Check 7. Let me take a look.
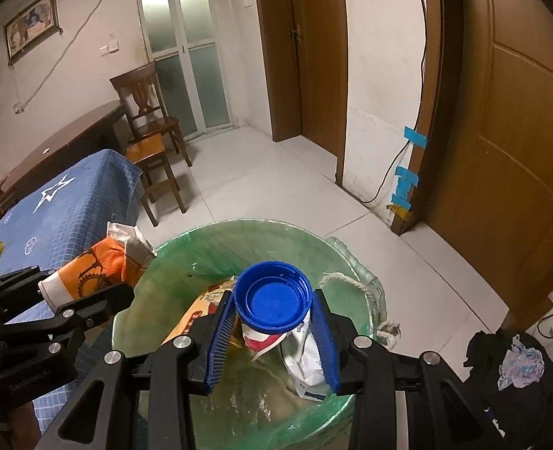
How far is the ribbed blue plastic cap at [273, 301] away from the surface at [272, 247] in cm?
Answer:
14.6 centimeters
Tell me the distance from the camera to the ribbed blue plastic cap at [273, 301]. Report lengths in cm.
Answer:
12.1 centimeters
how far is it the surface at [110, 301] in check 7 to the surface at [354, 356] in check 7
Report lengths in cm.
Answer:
13.8 centimeters
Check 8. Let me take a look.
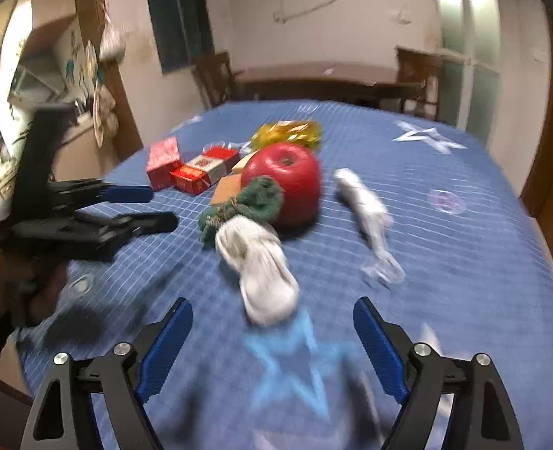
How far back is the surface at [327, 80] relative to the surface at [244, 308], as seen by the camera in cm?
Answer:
67.8 centimeters
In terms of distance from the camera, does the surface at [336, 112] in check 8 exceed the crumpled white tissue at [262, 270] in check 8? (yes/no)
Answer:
yes
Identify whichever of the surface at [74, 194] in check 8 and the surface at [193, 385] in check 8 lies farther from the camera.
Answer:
the surface at [74, 194] in check 8
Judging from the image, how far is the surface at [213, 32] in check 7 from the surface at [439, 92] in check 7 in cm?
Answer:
201.1 centimeters
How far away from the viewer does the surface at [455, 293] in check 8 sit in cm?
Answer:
14.6 centimeters
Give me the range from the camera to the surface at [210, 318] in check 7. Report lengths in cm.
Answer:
9.1 centimeters
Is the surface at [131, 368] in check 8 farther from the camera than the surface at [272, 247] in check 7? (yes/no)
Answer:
no
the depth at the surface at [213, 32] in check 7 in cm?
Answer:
162.9 centimeters
